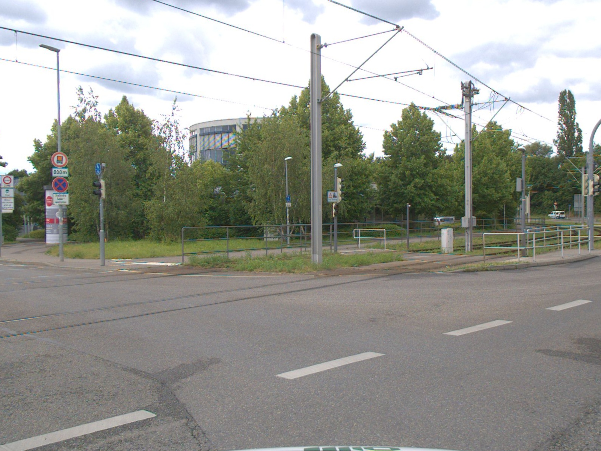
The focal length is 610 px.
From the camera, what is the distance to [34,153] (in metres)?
62.5

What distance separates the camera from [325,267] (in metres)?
19.6

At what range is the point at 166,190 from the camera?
35573 mm

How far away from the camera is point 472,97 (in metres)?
30.5

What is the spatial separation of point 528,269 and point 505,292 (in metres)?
5.60

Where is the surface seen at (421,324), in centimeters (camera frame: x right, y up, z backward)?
(181, -142, -905)

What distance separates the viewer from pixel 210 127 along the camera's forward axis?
69552 millimetres

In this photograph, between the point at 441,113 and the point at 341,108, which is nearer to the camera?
the point at 441,113

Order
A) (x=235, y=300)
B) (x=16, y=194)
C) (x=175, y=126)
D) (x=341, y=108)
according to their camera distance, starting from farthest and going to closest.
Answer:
(x=341, y=108) > (x=175, y=126) > (x=16, y=194) > (x=235, y=300)

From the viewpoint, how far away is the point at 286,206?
3552 cm

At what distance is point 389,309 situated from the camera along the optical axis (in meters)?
10.6

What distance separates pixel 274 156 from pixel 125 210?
452 inches

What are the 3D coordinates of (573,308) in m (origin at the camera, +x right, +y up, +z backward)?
(4.64, -1.35, -10.18)

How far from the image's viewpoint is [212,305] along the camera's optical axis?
38.5ft

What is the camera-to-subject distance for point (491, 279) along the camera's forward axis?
50.5 ft

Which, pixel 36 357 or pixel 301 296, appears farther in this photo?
pixel 301 296

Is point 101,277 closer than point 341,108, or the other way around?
point 101,277

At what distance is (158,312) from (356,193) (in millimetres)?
38362

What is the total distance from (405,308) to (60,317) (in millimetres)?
5949

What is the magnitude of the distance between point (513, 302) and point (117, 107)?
49292 millimetres

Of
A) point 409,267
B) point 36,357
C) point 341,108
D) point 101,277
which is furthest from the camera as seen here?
point 341,108

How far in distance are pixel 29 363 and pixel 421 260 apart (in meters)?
17.8

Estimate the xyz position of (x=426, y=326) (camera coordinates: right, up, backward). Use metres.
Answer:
(1.84, -1.41, -8.80)
